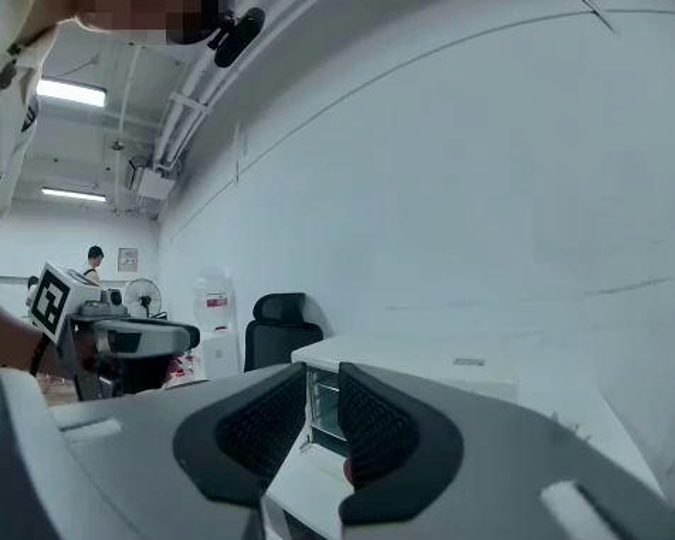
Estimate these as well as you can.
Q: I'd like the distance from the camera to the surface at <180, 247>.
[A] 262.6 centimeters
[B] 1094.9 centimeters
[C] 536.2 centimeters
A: A
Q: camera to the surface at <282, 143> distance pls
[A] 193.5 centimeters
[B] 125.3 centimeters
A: B
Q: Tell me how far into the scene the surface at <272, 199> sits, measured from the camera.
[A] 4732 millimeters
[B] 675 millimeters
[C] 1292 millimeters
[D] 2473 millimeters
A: C
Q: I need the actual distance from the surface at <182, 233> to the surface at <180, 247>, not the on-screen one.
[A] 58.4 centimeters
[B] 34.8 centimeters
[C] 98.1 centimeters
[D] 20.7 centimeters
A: D
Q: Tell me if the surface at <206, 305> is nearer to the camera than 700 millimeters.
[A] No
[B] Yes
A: A
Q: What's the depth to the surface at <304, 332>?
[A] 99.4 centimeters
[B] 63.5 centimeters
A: A
